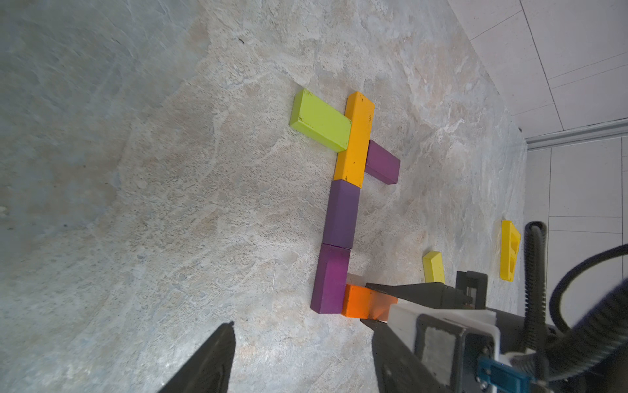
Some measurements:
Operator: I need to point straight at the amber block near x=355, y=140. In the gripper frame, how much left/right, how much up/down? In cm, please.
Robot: 5 cm right and 4 cm up
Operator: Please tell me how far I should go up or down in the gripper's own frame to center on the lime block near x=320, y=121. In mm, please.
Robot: 63 mm up
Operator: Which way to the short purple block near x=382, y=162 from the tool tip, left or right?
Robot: Right
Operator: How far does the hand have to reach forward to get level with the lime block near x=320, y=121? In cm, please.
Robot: 15 cm
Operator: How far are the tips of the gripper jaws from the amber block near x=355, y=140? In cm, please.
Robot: 18 cm
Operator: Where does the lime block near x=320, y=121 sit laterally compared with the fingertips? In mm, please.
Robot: 14 mm right
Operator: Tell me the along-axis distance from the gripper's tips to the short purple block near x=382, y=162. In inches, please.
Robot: 7 in
